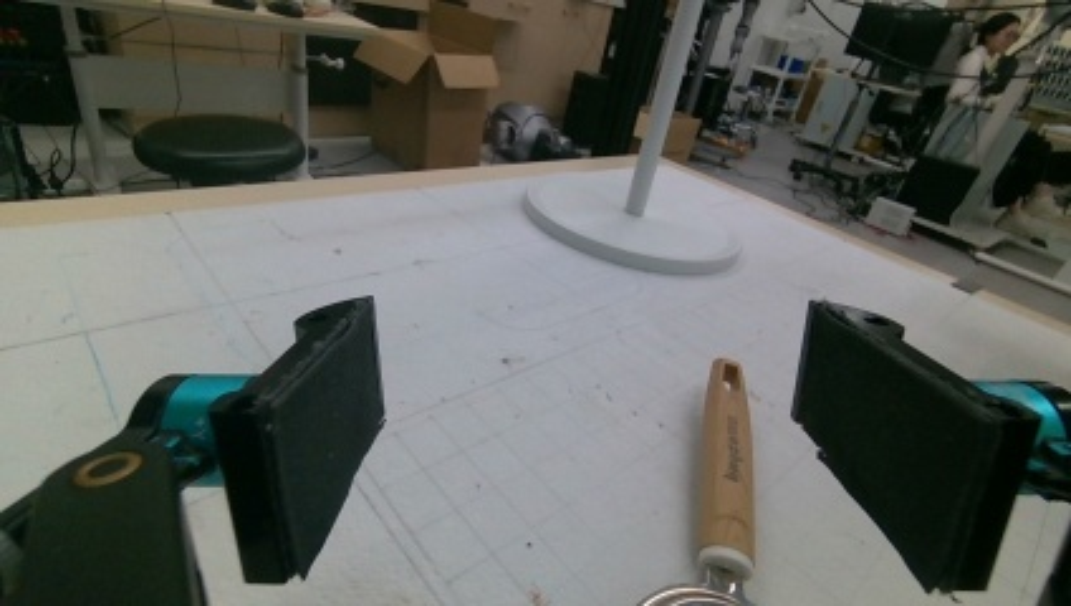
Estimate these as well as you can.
So how far away from us is the wooden handle in this picture? Answer: 0.220 m
gripper aperture needed for the wooden handle? Answer: 0.020 m
